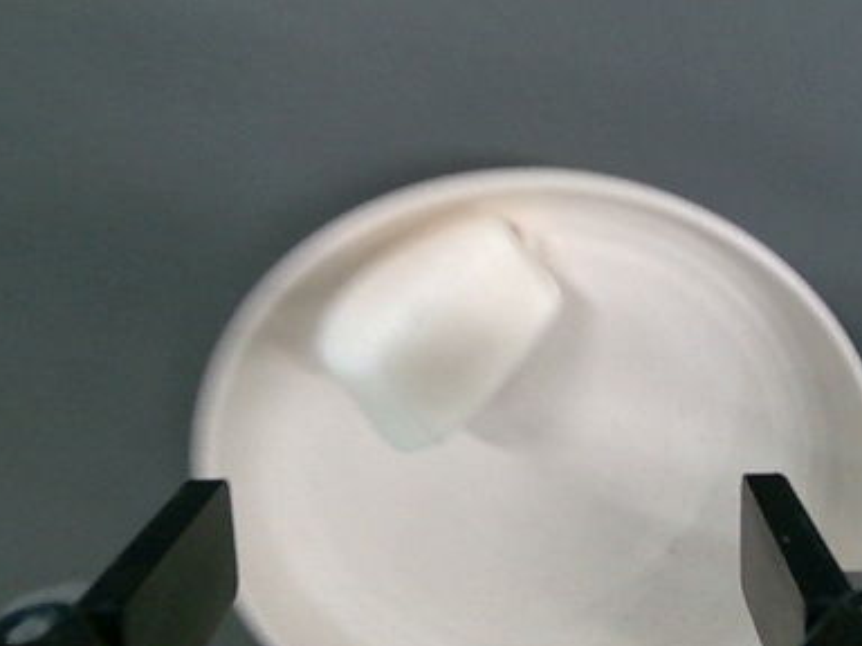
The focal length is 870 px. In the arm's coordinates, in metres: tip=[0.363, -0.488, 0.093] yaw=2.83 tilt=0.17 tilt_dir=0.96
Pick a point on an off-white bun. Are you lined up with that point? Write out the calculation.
Off-white bun: at (438, 330)
Spot straight below the gripper: (524, 344)
Offset right in the image: about -0.024 m
Offset up in the image: about 0.005 m
Image right, in the arm's axes = (cos(yaw), sin(yaw)) = (cos(2.83), sin(2.83)) = (-0.952, 0.307)
Image up, in the arm's axes = (-sin(yaw), cos(yaw)) = (-0.307, -0.952)
Move = offset right * image right + offset up * image up = -0.024 * (-0.952, 0.307) + 0.005 * (-0.307, -0.952) = (0.021, -0.012) m
Goal = tip + move = (0.363, -0.488) + (0.021, -0.012) = (0.384, -0.500) m
Distance to move = sqrt(0.021^2 + (-0.012)^2) = 0.024 m
Lined up (within 0.02 m)? 0.024 >= 0.02, so no
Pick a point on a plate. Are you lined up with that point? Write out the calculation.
Plate: at (629, 532)
Spot straight below the gripper: (524, 344)
Offset right in the image: about 0.031 m
Offset up in the image: about -0.067 m
Image right, in the arm's axes = (cos(yaw), sin(yaw)) = (cos(2.83), sin(2.83)) = (-0.952, 0.307)
Image up, in the arm's axes = (-sin(yaw), cos(yaw)) = (-0.307, -0.952)
Move = offset right * image right + offset up * image up = 0.031 * (-0.952, 0.307) + (-0.067) * (-0.307, -0.952) = (-0.009, 0.073) m
Goal = tip + move = (0.363, -0.488) + (-0.009, 0.073) = (0.354, -0.415) m
Distance to move = sqrt((-0.009)^2 + 0.073^2) = 0.074 m
Lined up (within 0.02 m)? 0.074 >= 0.02, so no
